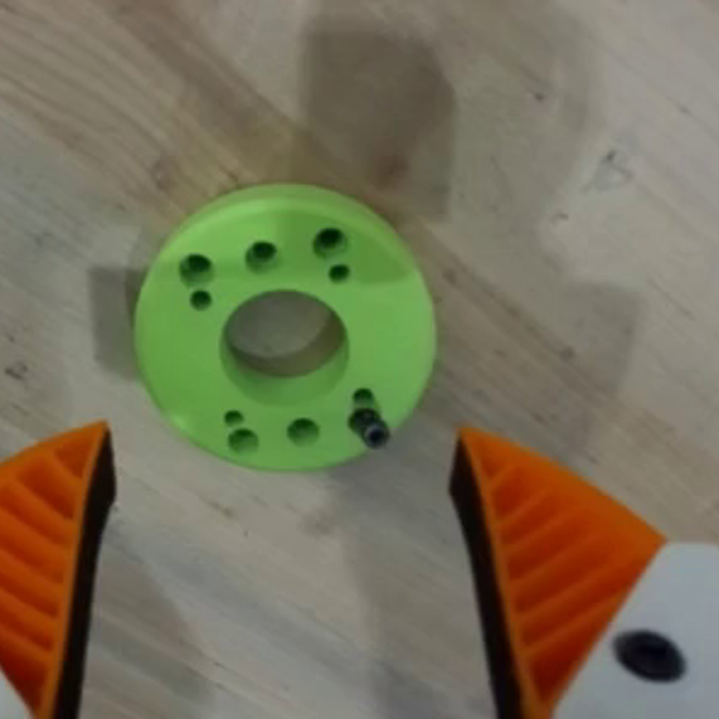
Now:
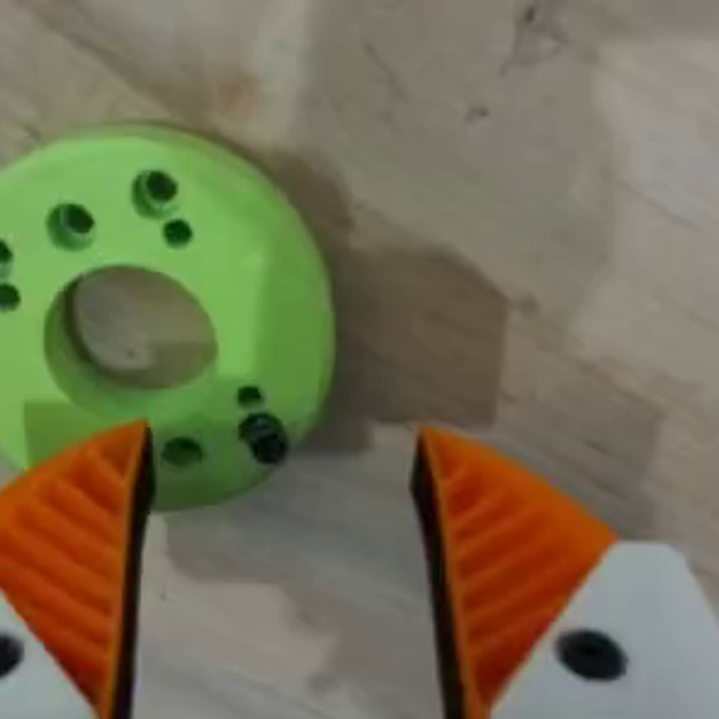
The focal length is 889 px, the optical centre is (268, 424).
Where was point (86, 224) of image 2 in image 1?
[267, 255]
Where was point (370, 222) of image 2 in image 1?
[468, 280]
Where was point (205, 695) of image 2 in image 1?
[258, 613]
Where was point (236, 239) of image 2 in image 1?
[378, 283]
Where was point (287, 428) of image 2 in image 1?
[387, 422]
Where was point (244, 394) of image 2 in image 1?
[358, 393]
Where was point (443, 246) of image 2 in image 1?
[515, 304]
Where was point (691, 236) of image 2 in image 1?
[689, 323]
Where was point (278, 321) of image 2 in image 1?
[396, 346]
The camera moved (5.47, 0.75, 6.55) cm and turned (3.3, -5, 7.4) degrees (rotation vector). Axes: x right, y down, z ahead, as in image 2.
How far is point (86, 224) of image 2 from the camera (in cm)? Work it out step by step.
Match in image 1: (267, 255)
Lens distortion: small
Without the rotation = (267, 255) rotated by (-3.3, 5, -7.4) degrees = (326, 304)
Parallax in x = 326 - 86 = 240 px
Pixels from centre = 326 - 268 = 58 px
Depth = (focal length · move right - pixels from centre · move ahead) / parallax = (889 · 5.47 - 58 · 6.55) / 240 = (4862.83 - 379.9) / 240 = 4482.93 / 240 = 18.7 cm
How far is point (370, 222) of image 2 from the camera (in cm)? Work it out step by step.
Match in image 1: (468, 280)
Lens distortion: small
Without the rotation = (468, 280) rotated by (-3.3, 5, -7.4) degrees = (532, 299)
Parallax in x = 532 - 370 = 162 px
Pixels from centre = 532 - 268 = 264 px
Depth = (focal length · move right - pixels from centre · move ahead) / parallax = (889 · 5.47 - 264 · 6.55) / 162 = (4862.83 - 1729.2) / 162 = 3133.63 / 162 = 19.3 cm
